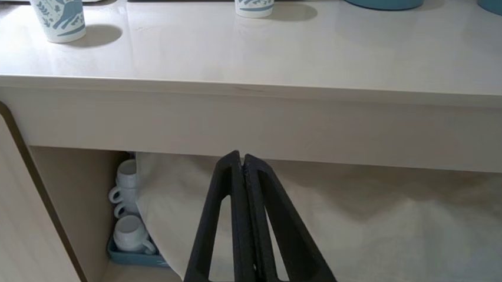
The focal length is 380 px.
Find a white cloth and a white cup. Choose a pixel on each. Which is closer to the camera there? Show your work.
White cloth: pixel (413, 228), depth ≈ 65.5 cm
White cup: pixel (131, 234), depth ≈ 79.0 cm
Compare the depths: 65.5 < 79.0
Answer: white cloth
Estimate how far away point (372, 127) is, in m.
0.419
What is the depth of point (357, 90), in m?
0.389
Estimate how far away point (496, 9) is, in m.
0.521
